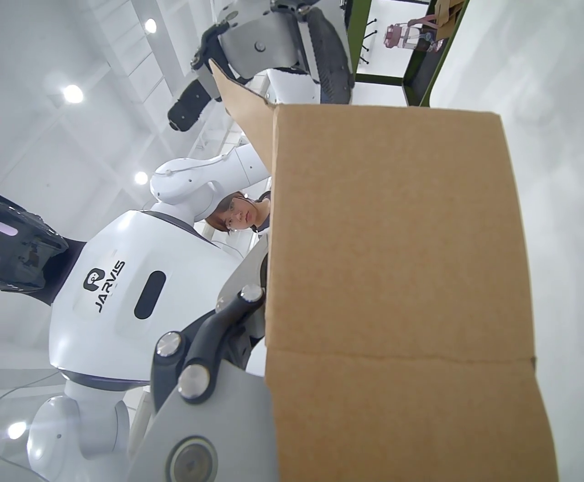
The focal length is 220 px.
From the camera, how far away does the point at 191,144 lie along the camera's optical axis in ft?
16.802

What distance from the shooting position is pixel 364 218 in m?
0.060

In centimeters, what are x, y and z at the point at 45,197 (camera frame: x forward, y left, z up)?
(295.0, 346.0, 47.4)

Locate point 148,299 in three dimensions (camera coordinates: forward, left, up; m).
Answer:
(0.312, 0.197, -0.101)

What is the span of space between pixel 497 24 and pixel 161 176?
0.612m

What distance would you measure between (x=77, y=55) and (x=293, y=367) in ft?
17.352

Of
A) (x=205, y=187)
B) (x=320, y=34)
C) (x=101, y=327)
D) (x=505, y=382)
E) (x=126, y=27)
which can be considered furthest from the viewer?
(x=126, y=27)

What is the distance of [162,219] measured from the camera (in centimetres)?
39.8

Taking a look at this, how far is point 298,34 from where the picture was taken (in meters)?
0.144

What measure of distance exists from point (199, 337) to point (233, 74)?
7.91 inches

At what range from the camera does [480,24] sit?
27.6 centimetres

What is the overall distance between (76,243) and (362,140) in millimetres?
563

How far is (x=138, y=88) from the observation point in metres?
3.772

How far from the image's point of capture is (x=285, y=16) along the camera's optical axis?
0.137 meters

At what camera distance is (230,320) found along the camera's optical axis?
0.074 m

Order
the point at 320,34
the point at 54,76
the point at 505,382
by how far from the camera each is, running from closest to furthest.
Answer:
the point at 505,382
the point at 320,34
the point at 54,76

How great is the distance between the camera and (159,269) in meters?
0.331

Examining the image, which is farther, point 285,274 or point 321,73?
point 321,73

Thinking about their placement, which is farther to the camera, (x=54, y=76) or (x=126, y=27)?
(x=126, y=27)

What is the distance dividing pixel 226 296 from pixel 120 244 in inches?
13.11

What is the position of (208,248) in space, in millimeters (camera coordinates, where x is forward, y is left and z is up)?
(394, 137, -32)

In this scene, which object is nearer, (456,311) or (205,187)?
(456,311)

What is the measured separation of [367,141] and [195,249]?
0.363 m
